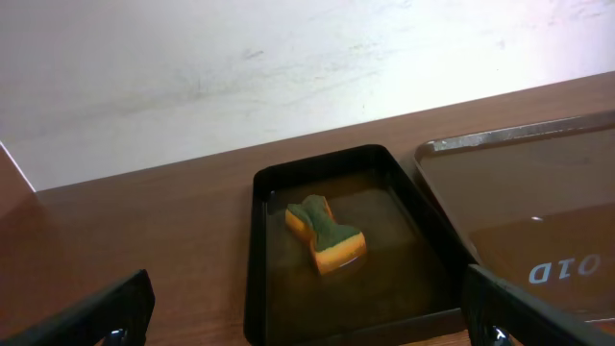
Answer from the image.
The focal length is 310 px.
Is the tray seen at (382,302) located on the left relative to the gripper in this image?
nope
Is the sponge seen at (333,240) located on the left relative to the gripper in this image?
nope
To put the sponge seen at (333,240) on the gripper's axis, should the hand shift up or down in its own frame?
down
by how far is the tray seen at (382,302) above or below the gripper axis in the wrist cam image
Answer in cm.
down 15.0
